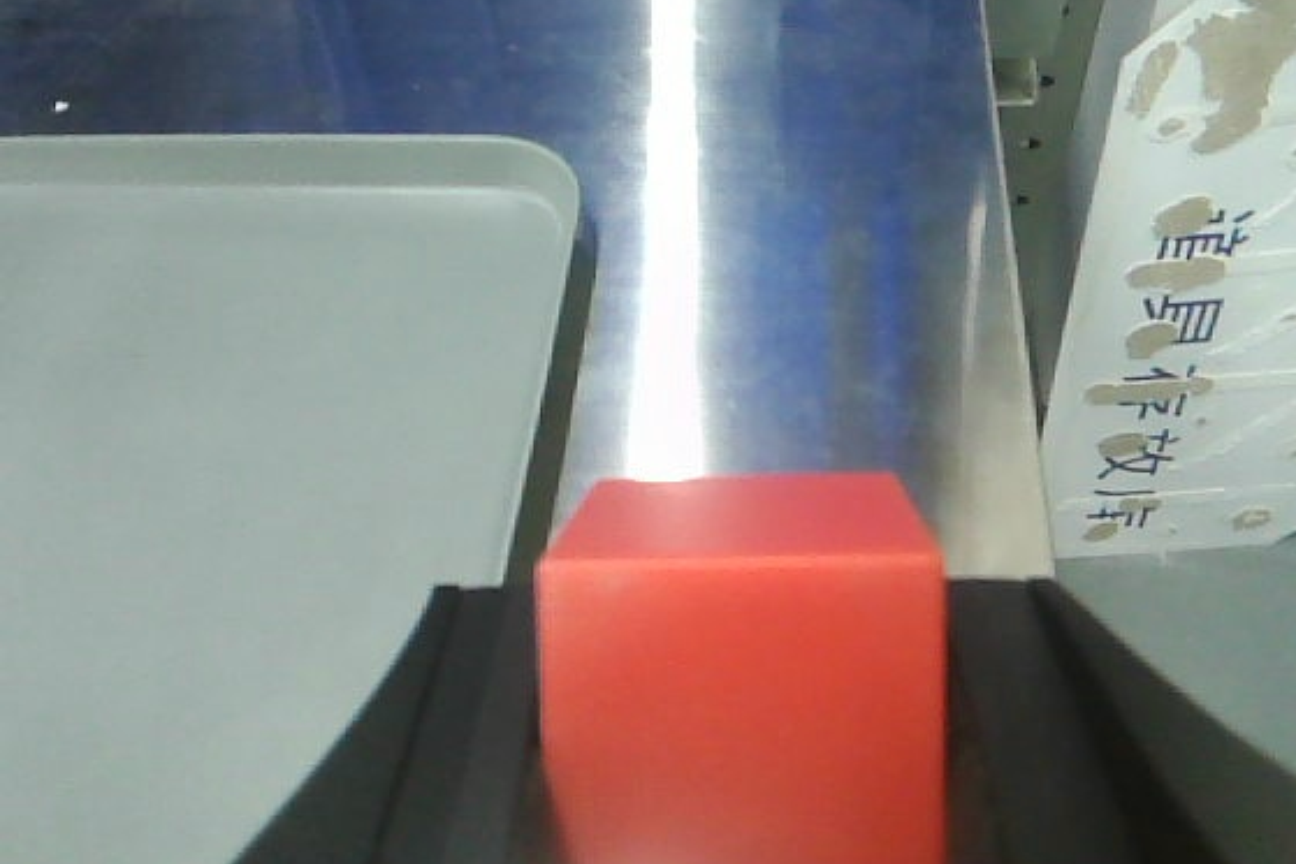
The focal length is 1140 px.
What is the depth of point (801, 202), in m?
0.385
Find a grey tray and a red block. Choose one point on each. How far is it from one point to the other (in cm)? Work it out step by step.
Grey tray: pixel (281, 167), depth ≈ 38.7 cm
Red block: pixel (743, 737), depth ≈ 9.4 cm
Offset across the image ≈ 18.0 cm
Depth offset = 38.7 - 9.4 = 29.3 cm
Straight-line distance = √(offset across the image² + depth offset²) = √(18.0² + 29.3²) = 34.4 cm
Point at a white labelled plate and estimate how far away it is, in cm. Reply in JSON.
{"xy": [1250, 276], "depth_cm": 87.4}
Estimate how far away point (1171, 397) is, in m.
0.975
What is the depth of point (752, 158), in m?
0.400
